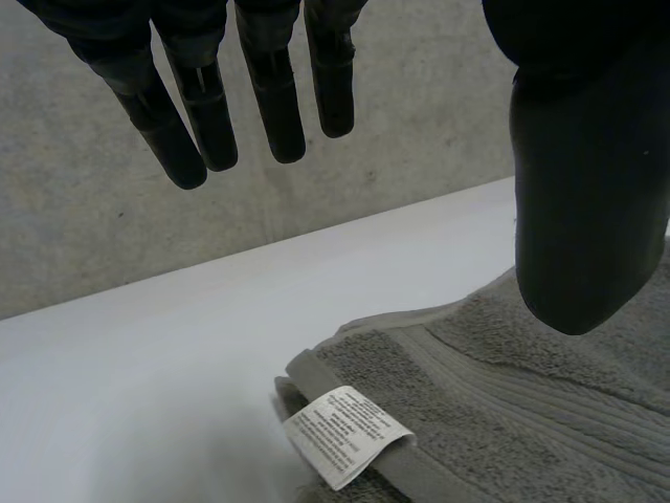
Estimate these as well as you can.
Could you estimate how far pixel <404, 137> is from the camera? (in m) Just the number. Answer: 0.782
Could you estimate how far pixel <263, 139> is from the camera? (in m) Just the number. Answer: 0.652
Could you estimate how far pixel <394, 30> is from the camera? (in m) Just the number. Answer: 0.726
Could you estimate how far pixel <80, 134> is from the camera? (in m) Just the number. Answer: 0.535
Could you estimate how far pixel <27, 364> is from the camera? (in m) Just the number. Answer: 0.420
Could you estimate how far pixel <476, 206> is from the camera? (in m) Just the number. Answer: 0.736
